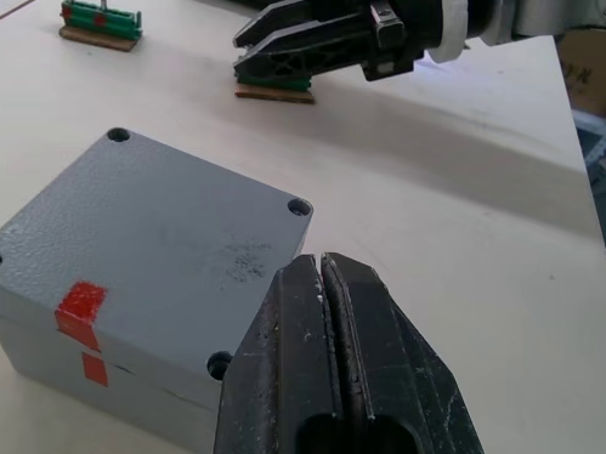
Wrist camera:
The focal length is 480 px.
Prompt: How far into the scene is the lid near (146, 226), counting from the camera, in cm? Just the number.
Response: 14.0

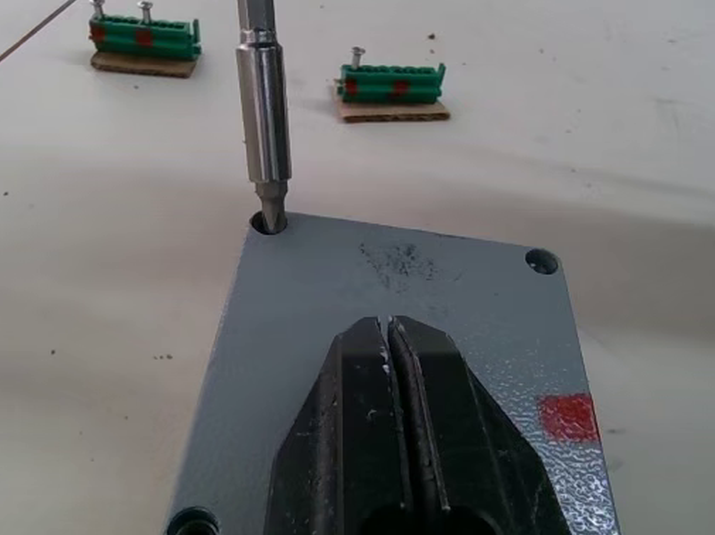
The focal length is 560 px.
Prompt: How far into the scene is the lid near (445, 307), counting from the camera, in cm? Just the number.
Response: 11.7

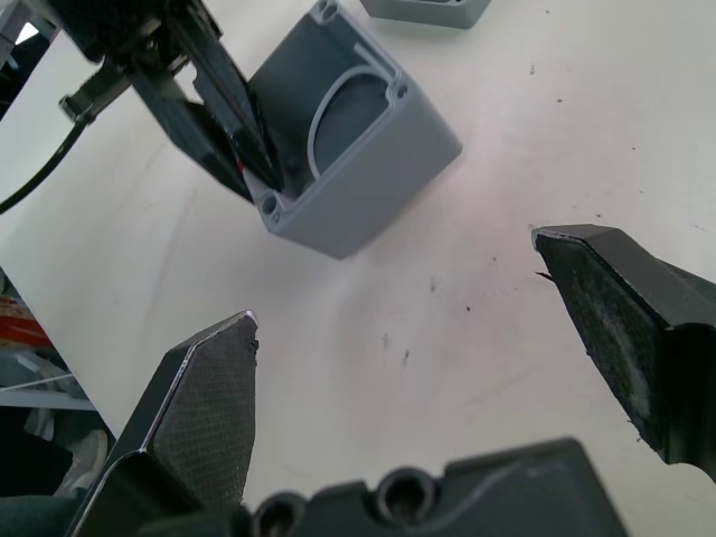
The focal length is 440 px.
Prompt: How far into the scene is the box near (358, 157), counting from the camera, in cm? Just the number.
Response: 14.5

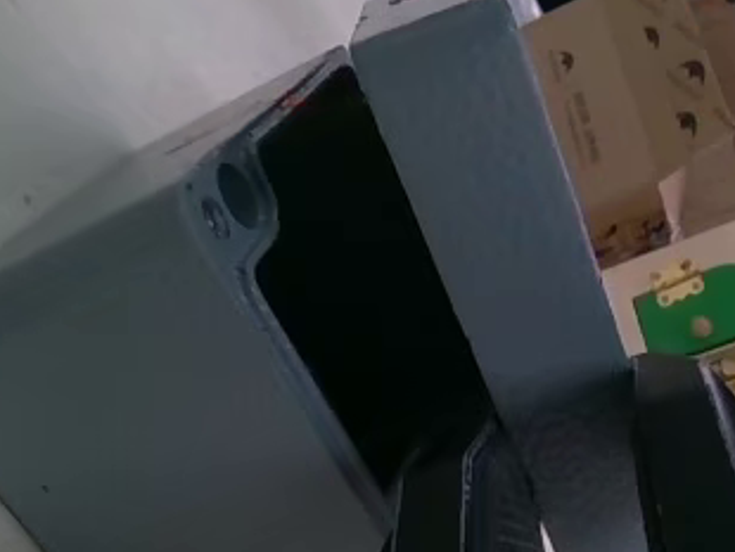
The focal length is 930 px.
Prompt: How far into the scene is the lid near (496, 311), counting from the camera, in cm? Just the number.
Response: 9.2

